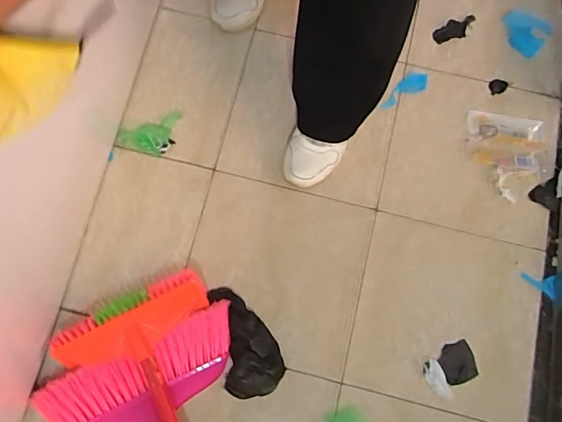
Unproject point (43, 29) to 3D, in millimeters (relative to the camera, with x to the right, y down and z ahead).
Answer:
(-248, -189, 444)

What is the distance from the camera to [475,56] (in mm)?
855

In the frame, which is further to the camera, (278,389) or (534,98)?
(534,98)

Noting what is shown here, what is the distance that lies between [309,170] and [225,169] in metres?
0.155

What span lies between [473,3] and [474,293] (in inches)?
22.47

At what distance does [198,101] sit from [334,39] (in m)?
0.320

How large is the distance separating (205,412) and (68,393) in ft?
0.702

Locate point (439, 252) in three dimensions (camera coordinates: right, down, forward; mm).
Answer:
(272, 70, 757)

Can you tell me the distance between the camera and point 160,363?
0.676 metres

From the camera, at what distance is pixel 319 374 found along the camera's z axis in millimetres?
709

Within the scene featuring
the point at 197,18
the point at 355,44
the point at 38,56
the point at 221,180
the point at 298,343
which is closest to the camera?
the point at 38,56

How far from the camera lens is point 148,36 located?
2.732 feet

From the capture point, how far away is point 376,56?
2.009ft

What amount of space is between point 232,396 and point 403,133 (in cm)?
54.8

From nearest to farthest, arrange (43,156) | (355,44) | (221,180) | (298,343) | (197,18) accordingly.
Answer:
(355,44) → (43,156) → (298,343) → (221,180) → (197,18)

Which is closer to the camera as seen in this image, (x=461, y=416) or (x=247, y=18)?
(x=461, y=416)

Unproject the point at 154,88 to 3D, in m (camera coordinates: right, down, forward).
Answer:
(-0.243, -0.234, 0.825)

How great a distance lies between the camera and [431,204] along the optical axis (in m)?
0.781

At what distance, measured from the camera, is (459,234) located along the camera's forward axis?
76.4 centimetres

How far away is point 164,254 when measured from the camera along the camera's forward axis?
75.1 centimetres

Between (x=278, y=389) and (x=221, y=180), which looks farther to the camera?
(x=221, y=180)

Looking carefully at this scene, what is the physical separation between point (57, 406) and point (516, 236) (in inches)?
31.39

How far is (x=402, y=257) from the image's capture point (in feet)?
2.475
